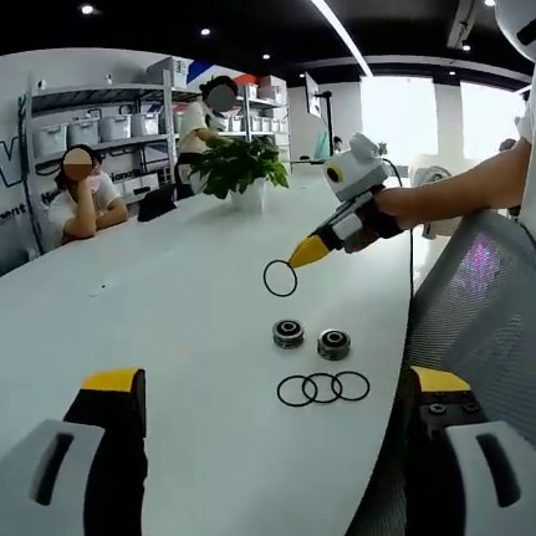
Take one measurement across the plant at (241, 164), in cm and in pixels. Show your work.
Physical size ≈ 32.2 cm
Endpoints: (194, 172), (278, 158)
Size in pixels = √((278 − 194)² + (172 − 158)²) = 85 px
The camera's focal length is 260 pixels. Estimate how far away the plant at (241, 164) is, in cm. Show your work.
Depth = focal length × physical size ÷ size in pixels = 260 × 32.2 ÷ 85 = 98.5 cm
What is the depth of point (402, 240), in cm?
64.6
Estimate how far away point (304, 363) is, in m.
0.300
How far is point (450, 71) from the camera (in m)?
3.673
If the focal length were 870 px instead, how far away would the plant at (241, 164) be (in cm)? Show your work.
Depth = focal length × physical size ÷ size in pixels = 870 × 32.2 ÷ 85 = 329.6 cm
